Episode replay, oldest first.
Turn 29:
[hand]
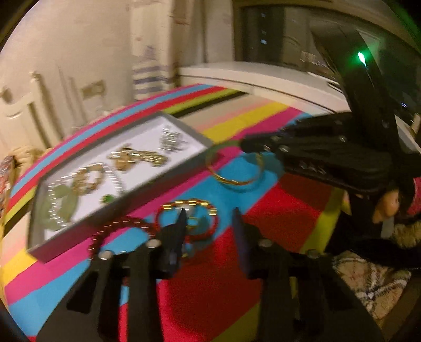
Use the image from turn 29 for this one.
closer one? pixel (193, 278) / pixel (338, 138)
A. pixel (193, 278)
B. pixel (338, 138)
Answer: B. pixel (338, 138)
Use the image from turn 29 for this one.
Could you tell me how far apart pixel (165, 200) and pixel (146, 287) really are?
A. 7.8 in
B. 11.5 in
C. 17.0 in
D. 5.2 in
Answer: D. 5.2 in
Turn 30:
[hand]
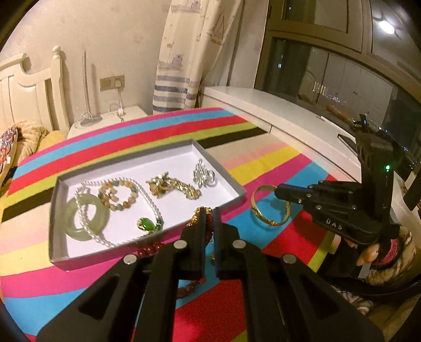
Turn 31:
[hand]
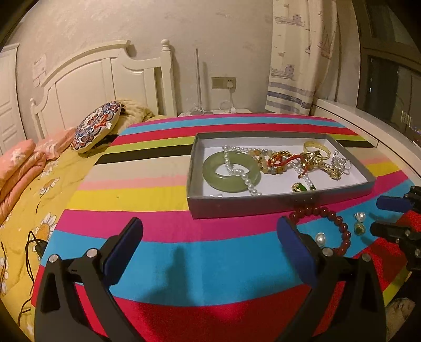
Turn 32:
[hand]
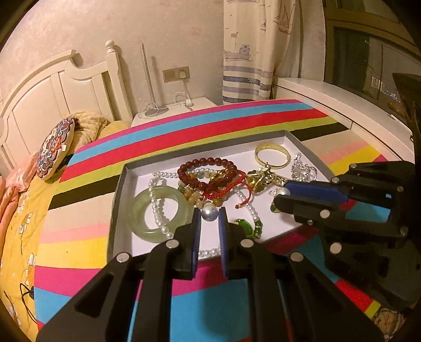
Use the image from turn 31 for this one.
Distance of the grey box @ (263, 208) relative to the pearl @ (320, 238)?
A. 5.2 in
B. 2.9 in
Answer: B. 2.9 in
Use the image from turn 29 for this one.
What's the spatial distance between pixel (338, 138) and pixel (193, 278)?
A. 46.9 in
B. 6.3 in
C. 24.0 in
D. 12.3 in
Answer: B. 6.3 in
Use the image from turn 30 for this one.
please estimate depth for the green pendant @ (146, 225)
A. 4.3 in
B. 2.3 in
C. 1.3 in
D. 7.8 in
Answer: D. 7.8 in
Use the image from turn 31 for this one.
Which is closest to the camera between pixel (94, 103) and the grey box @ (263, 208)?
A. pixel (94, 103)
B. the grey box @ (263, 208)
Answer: B. the grey box @ (263, 208)
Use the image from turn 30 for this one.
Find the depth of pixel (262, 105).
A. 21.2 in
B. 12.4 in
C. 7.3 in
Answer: A. 21.2 in
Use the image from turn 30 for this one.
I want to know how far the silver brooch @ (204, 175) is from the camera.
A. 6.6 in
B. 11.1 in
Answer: B. 11.1 in
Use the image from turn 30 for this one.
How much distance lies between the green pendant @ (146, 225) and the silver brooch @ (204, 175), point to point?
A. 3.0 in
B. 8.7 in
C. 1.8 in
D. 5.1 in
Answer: D. 5.1 in
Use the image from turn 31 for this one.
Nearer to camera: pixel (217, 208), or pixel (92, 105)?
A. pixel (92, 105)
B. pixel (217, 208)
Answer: B. pixel (217, 208)
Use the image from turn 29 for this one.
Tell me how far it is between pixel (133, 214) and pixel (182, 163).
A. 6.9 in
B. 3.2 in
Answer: B. 3.2 in
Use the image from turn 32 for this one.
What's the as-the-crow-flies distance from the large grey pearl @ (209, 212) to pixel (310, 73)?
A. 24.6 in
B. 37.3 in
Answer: B. 37.3 in
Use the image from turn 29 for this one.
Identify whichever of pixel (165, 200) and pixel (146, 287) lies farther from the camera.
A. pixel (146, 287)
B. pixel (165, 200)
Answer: B. pixel (165, 200)
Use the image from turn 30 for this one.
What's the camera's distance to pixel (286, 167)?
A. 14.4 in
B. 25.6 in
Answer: A. 14.4 in
